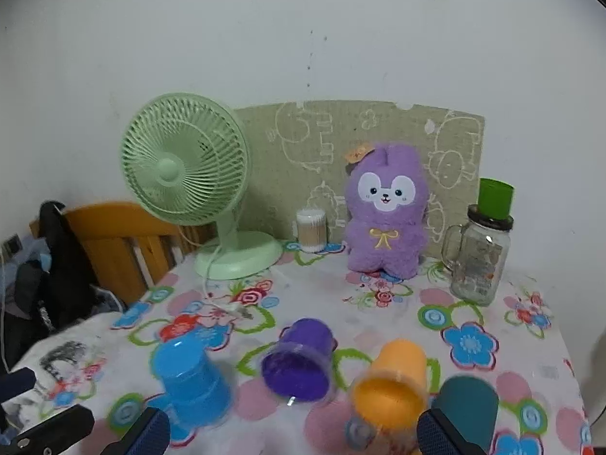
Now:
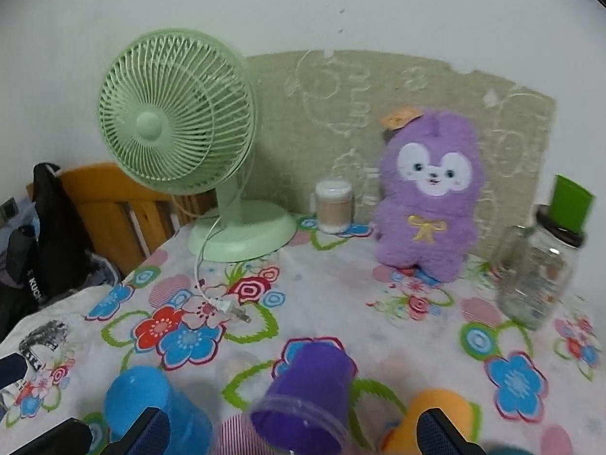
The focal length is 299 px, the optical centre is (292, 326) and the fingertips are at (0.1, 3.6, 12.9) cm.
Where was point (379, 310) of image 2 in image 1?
[353, 303]
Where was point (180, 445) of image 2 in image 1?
[206, 403]
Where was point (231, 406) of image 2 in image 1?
[244, 375]
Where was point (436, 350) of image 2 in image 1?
[399, 326]
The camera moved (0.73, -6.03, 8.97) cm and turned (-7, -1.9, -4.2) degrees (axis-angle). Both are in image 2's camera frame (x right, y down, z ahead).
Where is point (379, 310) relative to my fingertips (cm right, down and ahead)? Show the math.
Same point in image 1: (353, 303)
Lens distortion: small
With the camera's turn undone = (353, 303) rotated by (7, 1.9, 4.2) degrees = (367, 270)
Shift in y = 270 - 310 = -40 px
Pixels from centre = 270 - 326 = -56 px
Depth = (focal length * move down - pixels from centre * move ahead) / shift = (299 * (-6.03) - (-56) * 8.97) / (-40) = (-1802.97 - (-502.32)) / (-40) = -1300.65 / (-40) = 32.5 cm
Right of the camera ~ 9.8 cm
Down from the camera ~ -1.8 cm
Offset = (right, down, depth) - fingertips = (9.8, -1.8, 32.5) - (0.1, 3.6, 12.9) = (9.7, -5.4, 19.6) cm
If I closed now, would that point be between the fingertips? no
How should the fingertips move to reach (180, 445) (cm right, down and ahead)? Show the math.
Same point in image 1: (206, 403)
Lens distortion: too large to triangulate
Depth by eye ~ 18.6 cm
Right of the camera ~ -7.9 cm
Down from the camera ~ 8.3 cm
Offset = (right, down, depth) - fingertips = (-7.9, 8.3, 18.6) - (0.1, 3.6, 12.9) = (-8.0, 4.7, 5.7) cm
If I closed now, would that point be between the fingertips? no
